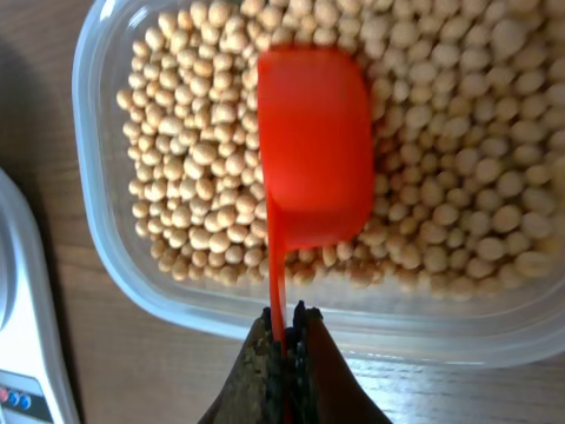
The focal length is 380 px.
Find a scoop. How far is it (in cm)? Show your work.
Pixel: (313, 105)
Endpoints: (266, 197), (371, 190)
Apparent size = sqrt((371 - 266)**2 + (197 - 190)**2) = 105 px
Actual size ~ 2.9 cm
Distance from the camera = focal length * actual size / apparent size = 380 * 2.9 / 105 = 10.5 cm
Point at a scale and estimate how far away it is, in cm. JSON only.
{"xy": [5, 384], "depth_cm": 28.2}
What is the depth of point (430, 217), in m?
0.109
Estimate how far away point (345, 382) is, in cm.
6.3
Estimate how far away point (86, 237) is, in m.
0.247
